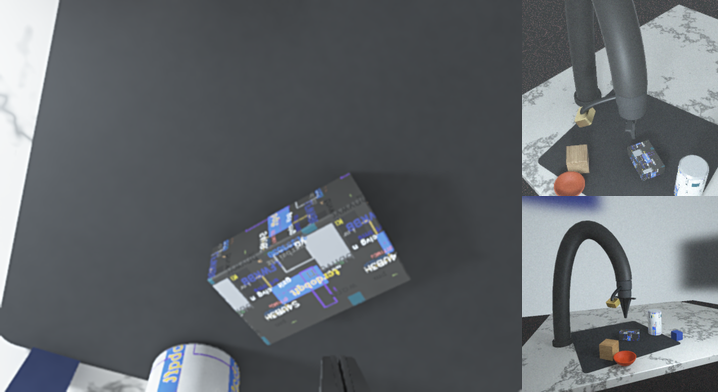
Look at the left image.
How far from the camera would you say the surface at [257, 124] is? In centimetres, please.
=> 18.7 centimetres
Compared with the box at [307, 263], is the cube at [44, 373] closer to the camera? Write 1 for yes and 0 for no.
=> 0
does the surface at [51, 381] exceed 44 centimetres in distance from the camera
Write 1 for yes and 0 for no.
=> 0
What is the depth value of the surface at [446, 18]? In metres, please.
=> 0.166 metres
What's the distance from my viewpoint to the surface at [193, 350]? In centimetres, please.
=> 25.1 centimetres
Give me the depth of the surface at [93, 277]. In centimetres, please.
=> 23.1 centimetres
